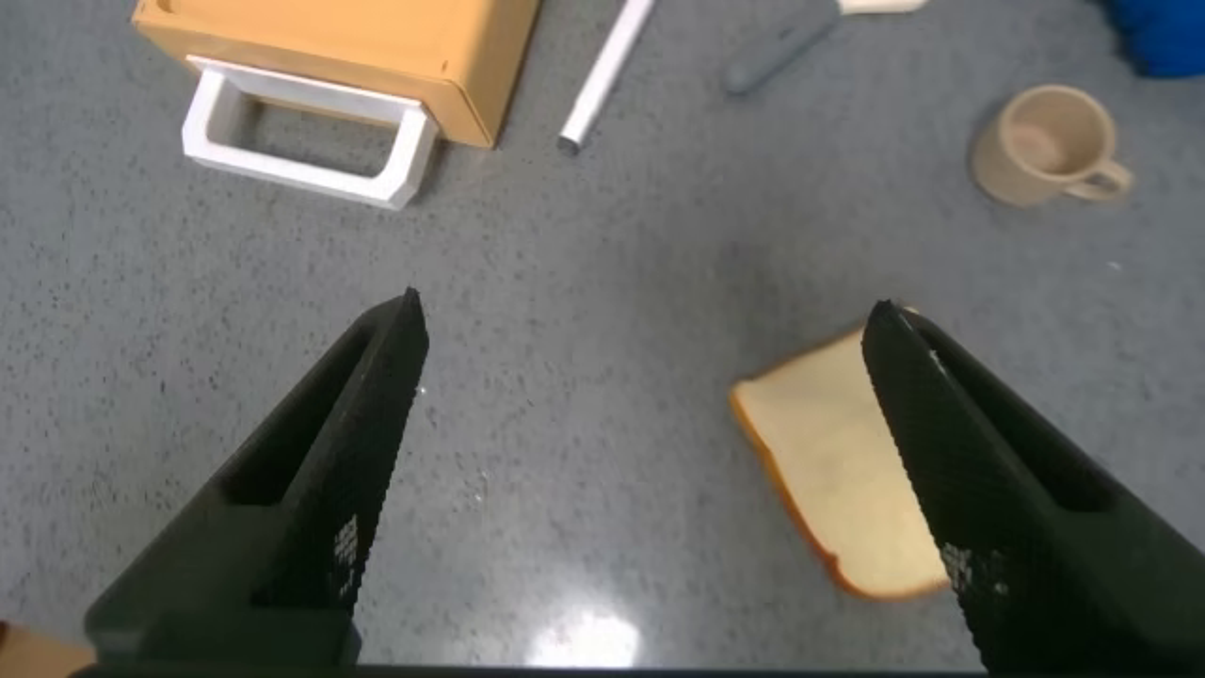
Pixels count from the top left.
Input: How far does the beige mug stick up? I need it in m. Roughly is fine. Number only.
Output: 0.04
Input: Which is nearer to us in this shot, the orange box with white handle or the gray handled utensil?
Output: orange box with white handle
